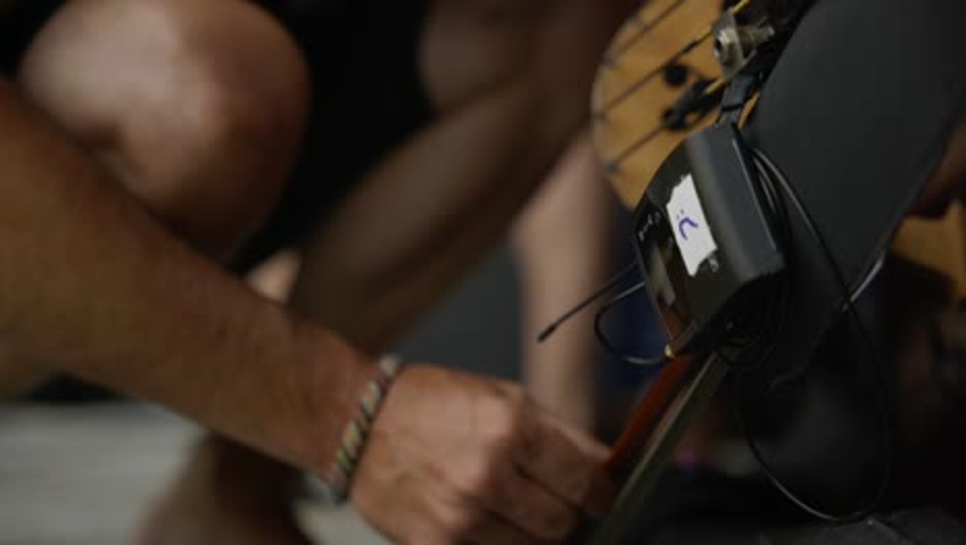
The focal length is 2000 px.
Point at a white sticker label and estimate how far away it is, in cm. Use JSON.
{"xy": [690, 226], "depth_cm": 76.2}
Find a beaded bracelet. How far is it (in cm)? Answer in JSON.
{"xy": [362, 428], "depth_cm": 93.2}
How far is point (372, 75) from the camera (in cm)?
120.0
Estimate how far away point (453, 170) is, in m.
1.206
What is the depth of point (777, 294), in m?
0.763
